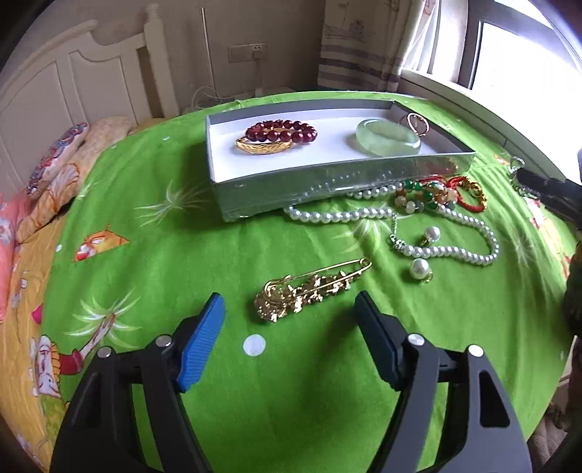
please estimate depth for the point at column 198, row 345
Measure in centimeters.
approx. 7.8 cm

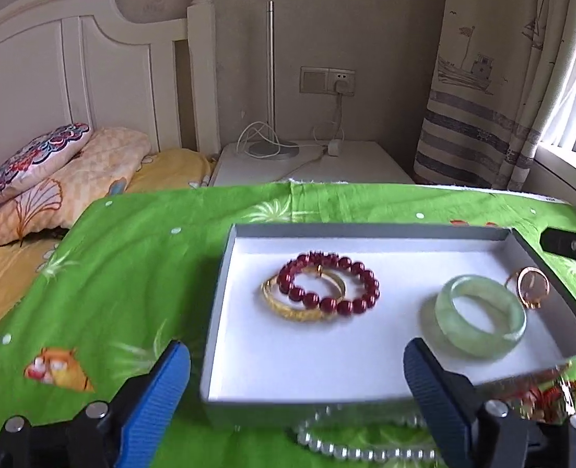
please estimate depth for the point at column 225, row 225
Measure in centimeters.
approx. 32.9 cm

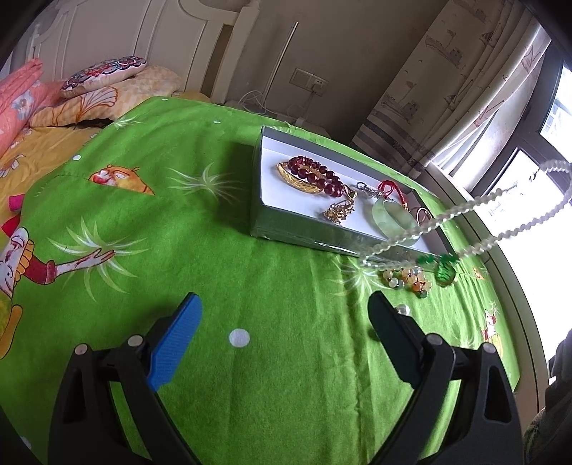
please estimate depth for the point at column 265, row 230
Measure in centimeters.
approx. 17.0 cm

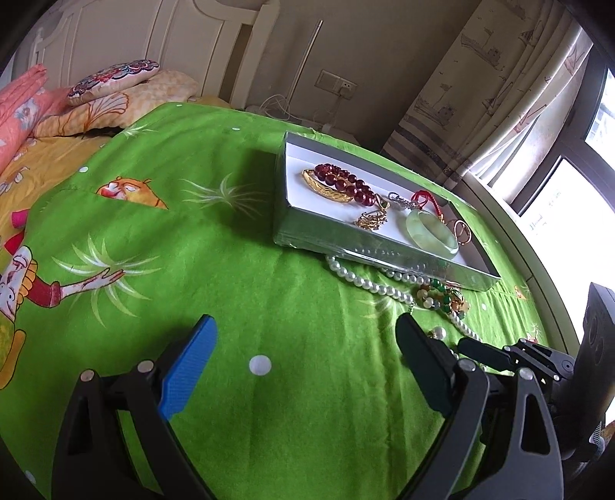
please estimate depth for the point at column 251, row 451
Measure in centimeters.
approx. 8.3 cm

